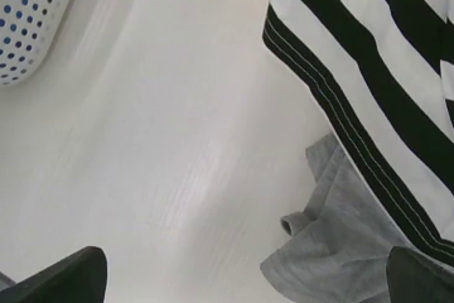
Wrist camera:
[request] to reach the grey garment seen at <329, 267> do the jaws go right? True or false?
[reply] True
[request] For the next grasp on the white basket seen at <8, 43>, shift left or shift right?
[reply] Left, as far as I can tell.
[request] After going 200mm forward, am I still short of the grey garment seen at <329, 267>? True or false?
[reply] False
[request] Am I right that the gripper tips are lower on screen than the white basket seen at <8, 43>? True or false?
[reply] True.
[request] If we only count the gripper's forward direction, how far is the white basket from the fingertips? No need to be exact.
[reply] Roughly 265mm ahead of the tips.
